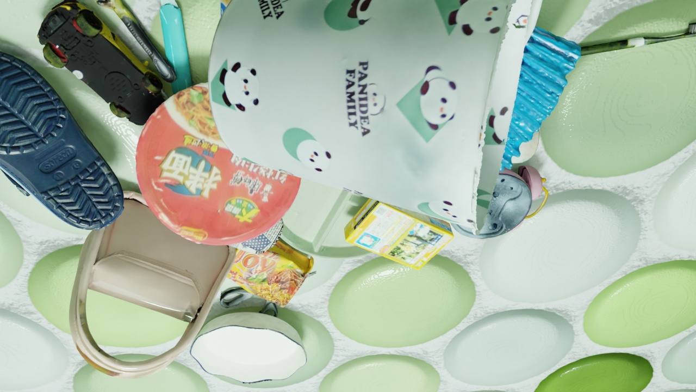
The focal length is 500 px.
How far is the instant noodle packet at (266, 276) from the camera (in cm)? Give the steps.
Opposite edges: (237, 249), (301, 286)
Actual span ≈ 11.5 cm
Span in pixels = √((301 - 237)² + (286 - 249)²) = 74 px
Distance = focal length × actual span / span in pixels = 500 × 11.5 / 74 = 77.7 cm
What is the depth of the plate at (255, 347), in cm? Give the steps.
Opposite edges: (190, 348), (304, 348)
Actual span ≈ 20.6 cm
Span in pixels = 304 - 190 = 114 px
Distance = focal length × actual span / span in pixels = 500 × 20.6 / 114 = 90.4 cm
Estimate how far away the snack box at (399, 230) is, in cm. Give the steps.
Opposite edges: (353, 216), (440, 250)
Actual span ≈ 13.7 cm
Span in pixels = √((440 - 353)² + (250 - 216)²) = 93 px
Distance = focal length × actual span / span in pixels = 500 × 13.7 / 93 = 73.7 cm
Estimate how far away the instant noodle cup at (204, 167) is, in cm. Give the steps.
Opposite edges: (150, 116), (266, 231)
Actual span ≈ 20.1 cm
Span in pixels = √((266 - 150)² + (231 - 116)²) = 163 px
Distance = focal length × actual span / span in pixels = 500 × 20.1 / 163 = 61.7 cm
